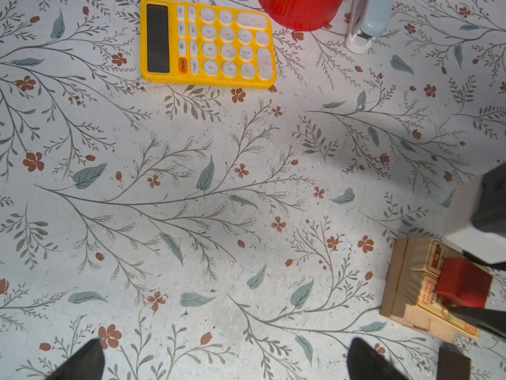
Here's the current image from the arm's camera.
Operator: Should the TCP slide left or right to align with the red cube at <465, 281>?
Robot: right
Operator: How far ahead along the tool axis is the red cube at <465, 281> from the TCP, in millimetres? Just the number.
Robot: 88
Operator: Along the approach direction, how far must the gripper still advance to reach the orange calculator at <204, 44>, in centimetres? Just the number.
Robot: 23.7
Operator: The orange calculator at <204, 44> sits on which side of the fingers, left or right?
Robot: left
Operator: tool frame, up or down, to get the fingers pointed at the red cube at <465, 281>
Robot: down
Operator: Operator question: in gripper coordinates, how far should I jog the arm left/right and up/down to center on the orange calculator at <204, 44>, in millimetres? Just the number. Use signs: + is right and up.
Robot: -17, 117
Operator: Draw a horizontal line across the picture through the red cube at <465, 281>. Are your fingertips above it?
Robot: no
